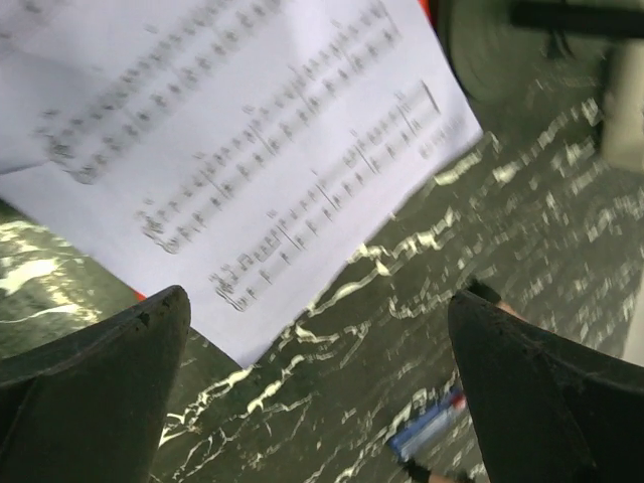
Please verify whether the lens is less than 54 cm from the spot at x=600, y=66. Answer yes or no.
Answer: Yes
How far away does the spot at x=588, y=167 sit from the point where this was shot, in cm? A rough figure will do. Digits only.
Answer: 45
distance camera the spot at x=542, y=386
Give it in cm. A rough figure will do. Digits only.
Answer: 9
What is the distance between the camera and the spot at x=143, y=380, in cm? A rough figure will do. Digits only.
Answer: 11
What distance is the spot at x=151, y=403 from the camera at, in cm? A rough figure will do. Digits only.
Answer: 12
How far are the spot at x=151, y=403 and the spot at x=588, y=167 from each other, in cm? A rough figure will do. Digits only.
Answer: 48
